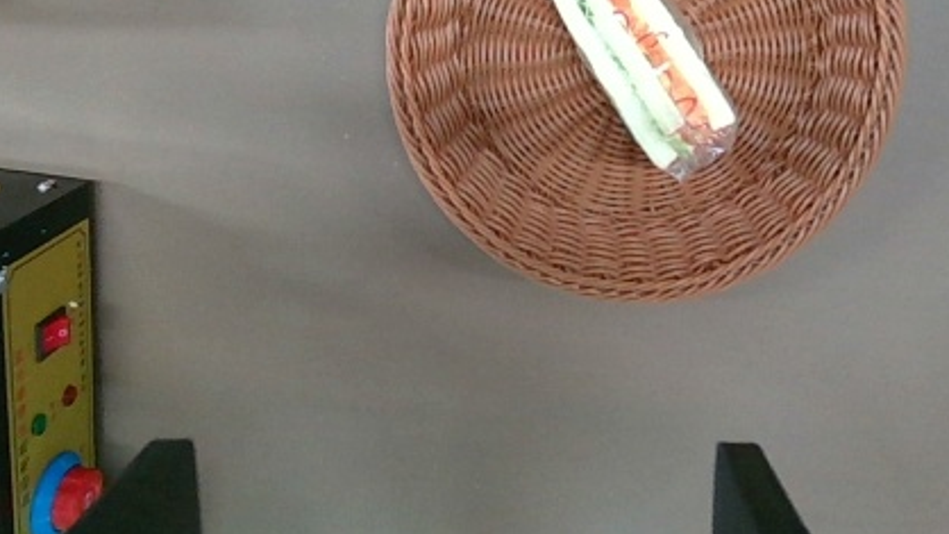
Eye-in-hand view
[request] Would the NumPy slice img[:, :img.shape[1] // 2] include the sandwich?
A: no
B: yes
[reply] A
[request] Splitting the image down the middle, would the right piece hold less or more of the sandwich than the left piece?
A: less
B: more
[reply] B
